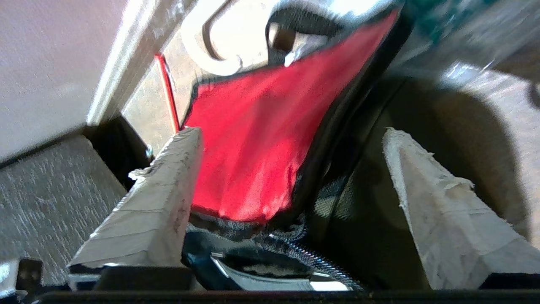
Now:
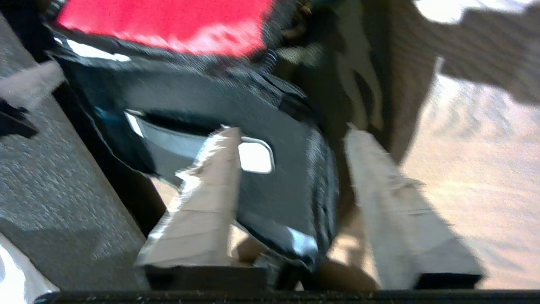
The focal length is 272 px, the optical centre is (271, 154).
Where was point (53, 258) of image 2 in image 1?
out of view
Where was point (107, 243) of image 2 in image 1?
out of view
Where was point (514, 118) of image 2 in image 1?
out of view
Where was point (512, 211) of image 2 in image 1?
out of view
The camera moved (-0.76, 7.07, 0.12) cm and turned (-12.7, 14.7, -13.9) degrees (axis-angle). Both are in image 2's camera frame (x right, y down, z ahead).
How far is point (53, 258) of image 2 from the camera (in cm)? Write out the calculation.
In image 1: out of view, so can't triangulate
Depth ≈ 61.3 cm
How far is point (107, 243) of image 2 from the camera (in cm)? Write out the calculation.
In image 1: out of view, so can't triangulate
Depth ≈ 70.7 cm
